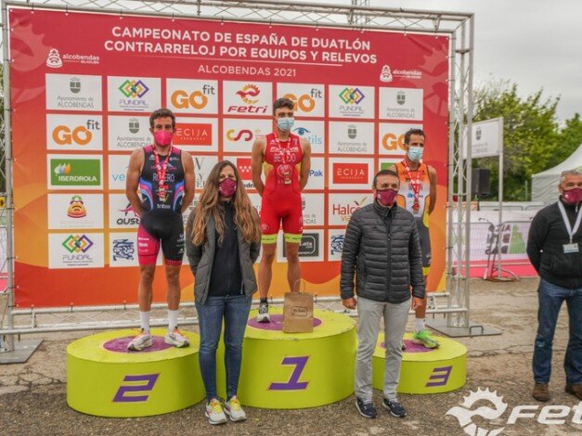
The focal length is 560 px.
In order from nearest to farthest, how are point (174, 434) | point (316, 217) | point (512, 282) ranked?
point (174, 434) → point (316, 217) → point (512, 282)

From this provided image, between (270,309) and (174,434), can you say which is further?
(270,309)

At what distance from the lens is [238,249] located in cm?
425

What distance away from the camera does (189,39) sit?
6.50 metres

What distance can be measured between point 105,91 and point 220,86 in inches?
50.6

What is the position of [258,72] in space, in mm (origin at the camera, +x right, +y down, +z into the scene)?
(-384, -1721, 6685)

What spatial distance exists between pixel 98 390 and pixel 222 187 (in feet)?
6.19

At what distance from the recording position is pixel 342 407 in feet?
15.3

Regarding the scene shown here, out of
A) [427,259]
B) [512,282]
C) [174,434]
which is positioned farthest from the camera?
[512,282]

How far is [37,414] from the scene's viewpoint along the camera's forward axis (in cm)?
459

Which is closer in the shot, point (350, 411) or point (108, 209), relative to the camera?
point (350, 411)

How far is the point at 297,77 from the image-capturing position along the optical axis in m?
6.78

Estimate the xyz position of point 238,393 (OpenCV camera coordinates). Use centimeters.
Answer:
(-44, 147, 471)

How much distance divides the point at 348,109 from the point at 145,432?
4.41 m

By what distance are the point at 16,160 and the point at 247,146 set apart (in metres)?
2.53

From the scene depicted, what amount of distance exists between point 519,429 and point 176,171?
3.51 meters

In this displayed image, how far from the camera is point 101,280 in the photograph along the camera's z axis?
6492mm

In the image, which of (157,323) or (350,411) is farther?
(157,323)

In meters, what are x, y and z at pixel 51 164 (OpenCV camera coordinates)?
(-2.64, -0.59, 6.27)

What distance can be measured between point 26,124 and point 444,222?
5.12 meters

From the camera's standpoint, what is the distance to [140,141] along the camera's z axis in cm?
646

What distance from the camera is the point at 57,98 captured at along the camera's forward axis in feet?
20.5

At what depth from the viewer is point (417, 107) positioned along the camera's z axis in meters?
7.14
